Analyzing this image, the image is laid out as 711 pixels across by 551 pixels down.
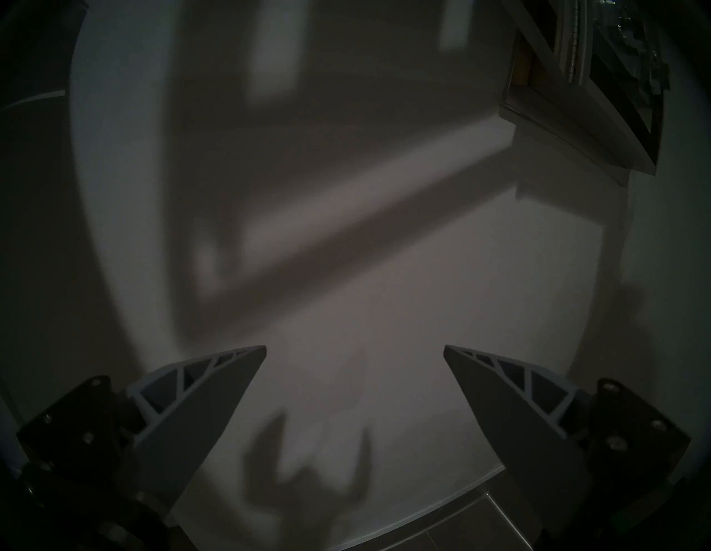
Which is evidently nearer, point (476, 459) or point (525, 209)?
point (525, 209)

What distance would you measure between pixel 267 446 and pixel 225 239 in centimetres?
21.7

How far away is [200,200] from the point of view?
0.472 ft

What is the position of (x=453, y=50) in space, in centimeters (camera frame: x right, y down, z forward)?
(6.8, -15.6, 16.1)

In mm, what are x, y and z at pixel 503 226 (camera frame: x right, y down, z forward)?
(147, -49, 255)

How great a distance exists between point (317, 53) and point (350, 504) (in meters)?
0.563

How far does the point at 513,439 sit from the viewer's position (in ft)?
0.224

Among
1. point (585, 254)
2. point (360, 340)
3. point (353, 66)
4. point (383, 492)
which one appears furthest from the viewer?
point (383, 492)

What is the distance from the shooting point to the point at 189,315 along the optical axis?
169 millimetres

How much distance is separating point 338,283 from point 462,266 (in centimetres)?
12.5

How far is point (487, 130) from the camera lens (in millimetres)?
200

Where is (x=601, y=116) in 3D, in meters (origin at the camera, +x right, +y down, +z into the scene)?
(0.227, -0.148, 0.192)

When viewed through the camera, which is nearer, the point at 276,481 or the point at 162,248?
the point at 162,248

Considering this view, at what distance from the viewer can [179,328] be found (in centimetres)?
17.0

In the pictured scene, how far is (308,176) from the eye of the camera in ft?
0.534

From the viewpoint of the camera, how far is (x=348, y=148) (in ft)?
0.540

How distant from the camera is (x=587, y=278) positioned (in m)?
0.398

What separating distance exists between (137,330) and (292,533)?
0.450 m

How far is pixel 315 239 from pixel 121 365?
0.163 metres

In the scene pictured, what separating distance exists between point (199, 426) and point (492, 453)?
2.520 feet

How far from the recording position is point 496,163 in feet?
0.714

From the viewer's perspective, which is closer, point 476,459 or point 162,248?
point 162,248

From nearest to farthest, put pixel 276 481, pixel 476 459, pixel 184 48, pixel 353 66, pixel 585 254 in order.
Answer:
pixel 184 48 → pixel 353 66 → pixel 276 481 → pixel 585 254 → pixel 476 459
